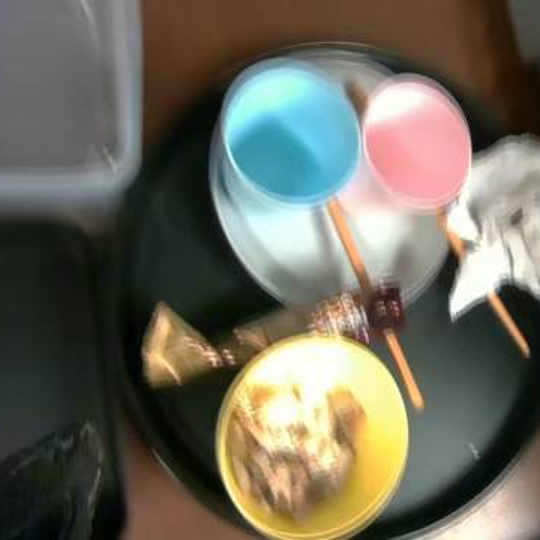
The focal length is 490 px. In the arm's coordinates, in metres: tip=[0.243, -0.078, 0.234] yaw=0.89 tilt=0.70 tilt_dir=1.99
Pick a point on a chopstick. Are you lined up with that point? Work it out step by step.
Chopstick: at (411, 383)
Where the gripper would land, going straight down: (206, 375)
Offset right in the image ≈ 0.147 m
Offset up in the image ≈ -0.006 m
Image right, in the arm's axes = (cos(yaw), sin(yaw)) = (cos(0.89), sin(0.89)) = (0.629, 0.777)
Image up, in the arm's axes = (-sin(yaw), cos(yaw)) = (-0.777, 0.629)
Move = offset right × image right + offset up × image up = 0.147 × (0.629, 0.777) + (-0.006) × (-0.777, 0.629) = (0.097, 0.110) m
New position = tip + move = (0.243, -0.078) + (0.097, 0.110) = (0.340, 0.032) m
Distance to move = √(0.097² + 0.110²) = 0.147 m
Lined up (within 0.02 m)? 0.147 ≥ 0.02, so no
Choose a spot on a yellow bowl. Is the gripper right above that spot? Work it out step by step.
Yellow bowl: at (326, 362)
Where the gripper would land, going straight down: (206, 375)
Offset right in the image ≈ 0.073 m
Offset up in the image ≈ 0.010 m
Image right, in the arm's axes = (cos(yaw), sin(yaw)) = (cos(0.89), sin(0.89)) = (0.629, 0.777)
Image up, in the arm's axes = (-sin(yaw), cos(yaw)) = (-0.777, 0.629)
Move = offset right × image right + offset up × image up = 0.073 × (0.629, 0.777) + 0.010 × (-0.777, 0.629) = (0.038, 0.063) m
New position = tip + move = (0.243, -0.078) + (0.038, 0.063) = (0.281, -0.015) m
Distance to move = √(0.038² + 0.063²) = 0.074 m
Lined up (within 0.02 m)? 0.074 ≥ 0.02, so no
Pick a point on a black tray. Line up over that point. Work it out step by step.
Black tray: at (488, 389)
Where the gripper would land, going straight down: (206, 375)
Offset right in the image ≈ 0.226 m
Offset up in the image ≈ -0.012 m
Image right, in the arm's axes = (cos(yaw), sin(yaw)) = (cos(0.89), sin(0.89)) = (0.629, 0.777)
Image up, in the arm's axes = (-sin(yaw), cos(yaw)) = (-0.777, 0.629)
Move = offset right × image right + offset up × image up = 0.226 × (0.629, 0.777) + (-0.012) × (-0.777, 0.629) = (0.151, 0.168) m
New position = tip + move = (0.243, -0.078) + (0.151, 0.168) = (0.394, 0.090) m
Distance to move = √(0.151² + 0.168²) = 0.226 m
Lined up before the move (within 0.02 m)? 0.226 ≥ 0.02, so no
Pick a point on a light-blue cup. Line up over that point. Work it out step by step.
Light-blue cup: at (288, 117)
Where the gripper would land, going straight down: (206, 375)
Offset right in the image ≈ 0.033 m
Offset up in the image ≈ 0.157 m
Image right, in the arm's axes = (cos(yaw), sin(yaw)) = (cos(0.89), sin(0.89)) = (0.629, 0.777)
Image up, in the arm's axes = (-sin(yaw), cos(yaw)) = (-0.777, 0.629)
Move = offset right × image right + offset up × image up = 0.033 × (0.629, 0.777) + 0.157 × (-0.777, 0.629) = (-0.101, 0.124) m
New position = tip + move = (0.243, -0.078) + (-0.101, 0.124) = (0.142, 0.046) m
Distance to move = √((-0.101)² + 0.124²) = 0.160 m
Lined up before the move (within 0.02 m)? 0.160 ≥ 0.02, so no
